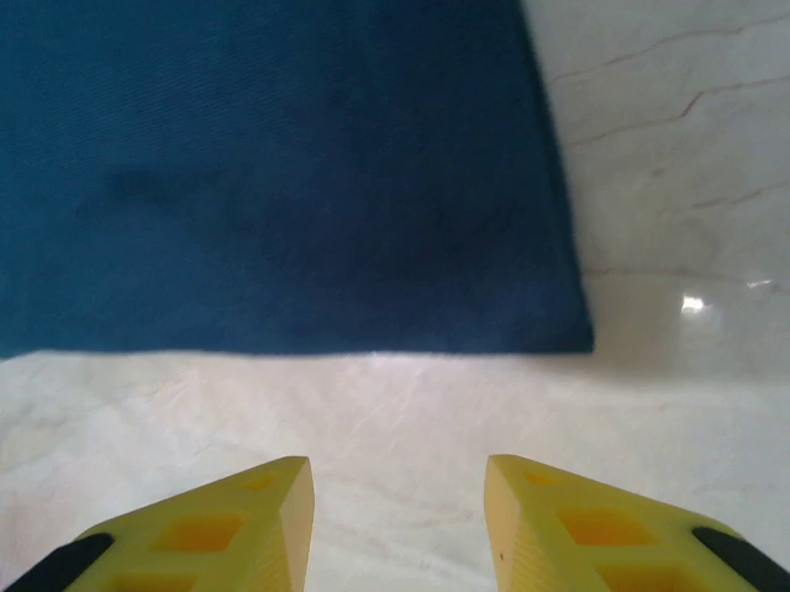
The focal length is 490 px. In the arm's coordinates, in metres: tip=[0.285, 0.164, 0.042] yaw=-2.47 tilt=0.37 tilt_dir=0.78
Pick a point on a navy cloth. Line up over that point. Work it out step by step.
Navy cloth: at (237, 175)
Where the gripper would land: (441, 386)
Error right in the picture ≈ -0.047 m
Error up in the picture ≈ 0.048 m
Picture right, in the arm's axes = (cos(yaw), sin(yaw)) = (cos(-2.47), sin(-2.47)) = (-0.783, -0.622)
Picture up, in the arm's axes = (-sin(yaw), cos(yaw)) = (0.622, -0.783)
Move = error right × picture right + error up × picture up = -0.047 × (-0.783, -0.622) + 0.048 × (0.622, -0.783) = (0.067, -0.008) m
Target = tip + move = (0.285, 0.164) + (0.067, -0.008) = (0.352, 0.156) m
Length of the move = √(0.067² + (-0.008)²) = 0.067 m
Already lined up (within 0.02 m)? 0.067 ≥ 0.02, so no
